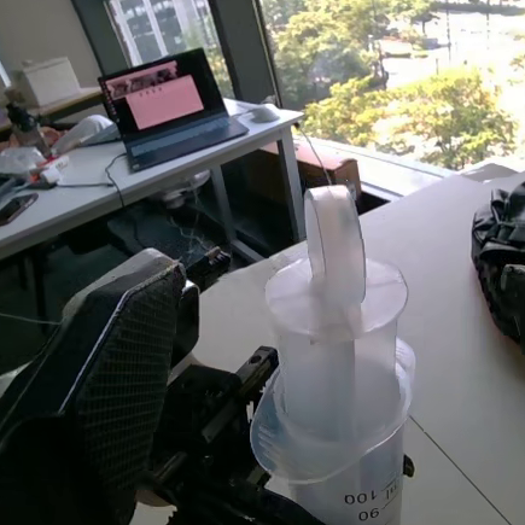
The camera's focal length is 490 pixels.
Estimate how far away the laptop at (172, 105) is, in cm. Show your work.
Actual size ≈ 20.8 cm
Edge pixels: (156, 60), (189, 154)
Apparent size = √((189 − 156)² + (154 − 60)²) = 100 px
Depth = focal length × actual size / apparent size = 490 × 20.8 / 100 = 101.9 cm
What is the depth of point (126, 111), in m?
1.03
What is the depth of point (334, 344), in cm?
12.8
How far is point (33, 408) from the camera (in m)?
0.06
